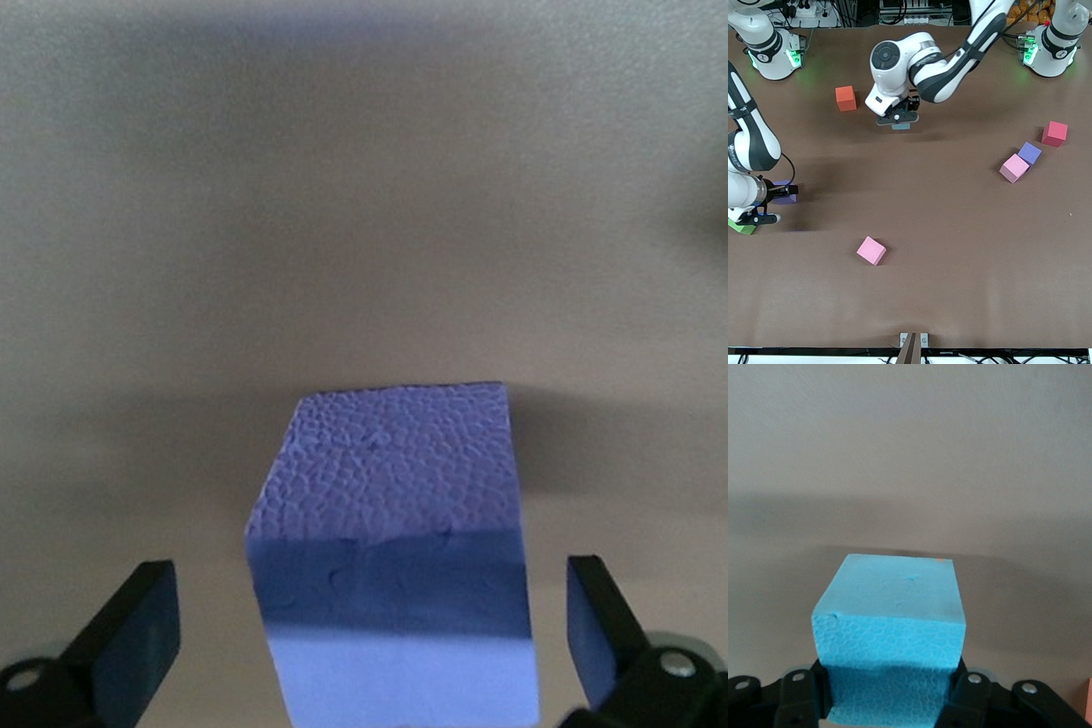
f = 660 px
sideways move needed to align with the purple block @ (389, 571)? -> It comes to 0.5 cm right.
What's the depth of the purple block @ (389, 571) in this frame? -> About 13.0 cm from the camera.
